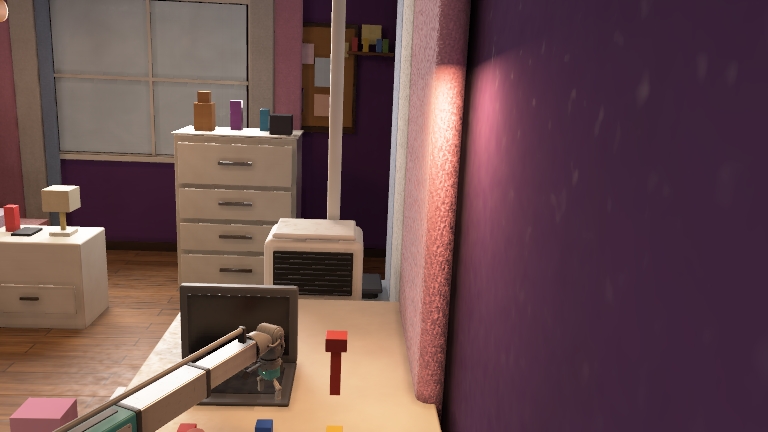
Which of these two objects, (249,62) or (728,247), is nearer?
(728,247)

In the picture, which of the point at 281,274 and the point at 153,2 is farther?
the point at 153,2

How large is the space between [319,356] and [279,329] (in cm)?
71.6

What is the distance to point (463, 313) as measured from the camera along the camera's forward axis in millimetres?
2049

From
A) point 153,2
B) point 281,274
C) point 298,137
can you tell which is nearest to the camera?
point 281,274

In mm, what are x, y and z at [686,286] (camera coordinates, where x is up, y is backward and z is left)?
(-78, -705, -334)

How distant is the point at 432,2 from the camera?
2145mm

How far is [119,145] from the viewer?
236.09 inches

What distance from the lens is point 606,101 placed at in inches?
37.22

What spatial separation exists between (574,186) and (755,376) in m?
0.525

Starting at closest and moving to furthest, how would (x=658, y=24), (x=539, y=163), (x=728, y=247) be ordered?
1. (x=728, y=247)
2. (x=658, y=24)
3. (x=539, y=163)

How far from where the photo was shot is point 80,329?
4.420 m

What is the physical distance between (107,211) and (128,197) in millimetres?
252

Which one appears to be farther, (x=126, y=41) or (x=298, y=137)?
(x=126, y=41)

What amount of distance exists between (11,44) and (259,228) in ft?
9.281

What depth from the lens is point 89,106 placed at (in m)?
5.902

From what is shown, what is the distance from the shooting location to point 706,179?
26.48 inches

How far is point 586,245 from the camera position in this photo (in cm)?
100.7

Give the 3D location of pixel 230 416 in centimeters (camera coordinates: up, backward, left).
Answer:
(-66.3, -211.1, 50.7)

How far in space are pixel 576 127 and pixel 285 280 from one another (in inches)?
92.10

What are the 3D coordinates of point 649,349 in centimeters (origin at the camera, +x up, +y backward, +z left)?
(-16.4, -78.7, -32.7)

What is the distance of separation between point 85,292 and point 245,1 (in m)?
2.914

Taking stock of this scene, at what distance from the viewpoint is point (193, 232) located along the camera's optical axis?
200.42 inches
